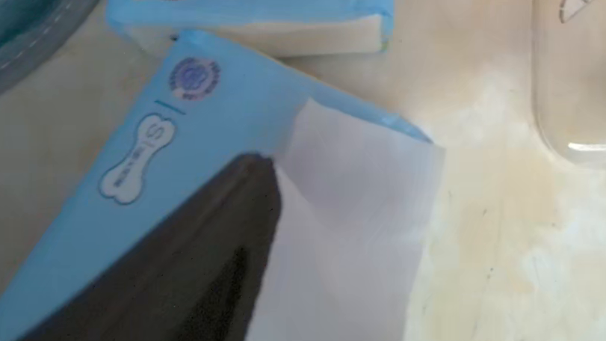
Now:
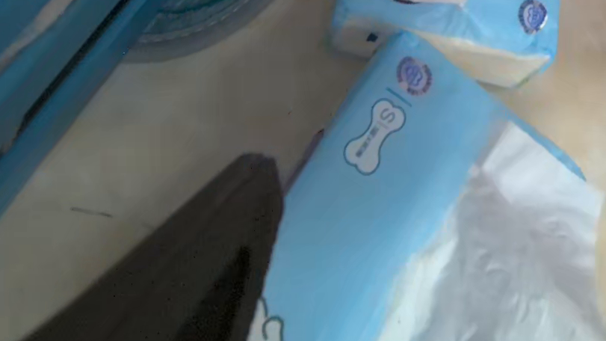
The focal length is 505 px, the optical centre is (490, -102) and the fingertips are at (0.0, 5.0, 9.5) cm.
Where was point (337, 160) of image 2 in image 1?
[91, 196]
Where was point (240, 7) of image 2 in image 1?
[38, 40]
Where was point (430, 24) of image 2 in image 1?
[225, 13]
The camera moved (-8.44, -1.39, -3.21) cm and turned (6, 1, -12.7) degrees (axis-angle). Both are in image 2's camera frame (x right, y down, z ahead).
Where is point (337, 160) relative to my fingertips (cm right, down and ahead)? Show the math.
In image 1: (91, 196)
Lens distortion: small
Without the rotation = (91, 196) rotated by (-6, -1, 12.7) degrees = (-15, 170)
Shift in x = -15 - 337 = -352 px
Pixels from centre = -15 - 490 = -505 px
Depth = (focal length × move right - pixels from centre × move ahead) / shift = (505 × (-8.44) - (-505) × (-3.21)) / (-352) = (-4262.2 - 1621.05) / (-352) = -5883.25 / (-352) = 16.7 cm
Right of the camera ≈ -5.1 cm
Down from the camera ≈ 8.1 cm
Offset = (right, down, depth) - fingertips = (-5.1, 8.1, 16.7) - (0.0, 5.0, 9.5) = (-5.1, 3.1, 7.2) cm
Between the fingers? no
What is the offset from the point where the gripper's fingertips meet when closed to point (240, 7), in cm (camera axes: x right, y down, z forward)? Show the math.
In image 1: (38, 40)
Lens distortion: small
Without the rotation = (38, 40) rotated by (-6, -1, 12.7) degrees = (-17, -9)
Shift in x = -17 - 240 = -257 px
Pixels from centre = -17 - 490 = -507 px
Depth = (focal length × move right - pixels from centre × move ahead) / shift = (505 × (-8.44) - (-507) × (-3.21)) / (-257) = (-4262.2 - 1627.47) / (-257) = -5889.67 / (-257) = 22.9 cm
Right of the camera ≈ -11.4 cm
Down from the camera ≈ 4.7 cm
Offset = (right, down, depth) - fingertips = (-11.4, 4.7, 22.9) - (0.0, 5.0, 9.5) = (-11.4, -0.3, 13.4) cm
Between the fingers? no
